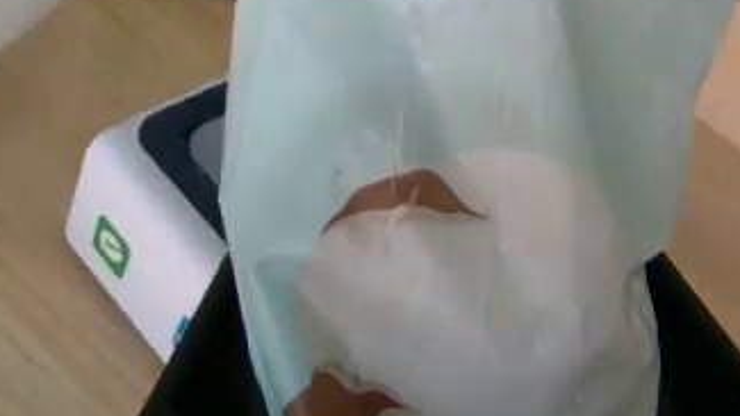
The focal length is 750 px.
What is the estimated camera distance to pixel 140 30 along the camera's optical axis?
37.8cm

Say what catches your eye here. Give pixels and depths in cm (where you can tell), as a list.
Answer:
- scanner [149, 210]: 23.8 cm
- pack [488, 210]

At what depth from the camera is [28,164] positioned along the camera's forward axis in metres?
0.302

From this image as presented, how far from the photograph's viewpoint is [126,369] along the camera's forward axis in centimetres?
26.2

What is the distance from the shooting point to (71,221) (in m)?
0.269

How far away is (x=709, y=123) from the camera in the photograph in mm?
496

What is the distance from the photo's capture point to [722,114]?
48.8 cm

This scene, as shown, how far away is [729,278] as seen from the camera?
42.6 cm

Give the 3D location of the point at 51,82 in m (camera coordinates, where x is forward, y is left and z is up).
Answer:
(0.335, 0.141, 0.055)

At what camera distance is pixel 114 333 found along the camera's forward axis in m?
0.269

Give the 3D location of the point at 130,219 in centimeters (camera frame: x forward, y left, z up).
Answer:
(24.0, 7.6, -0.4)
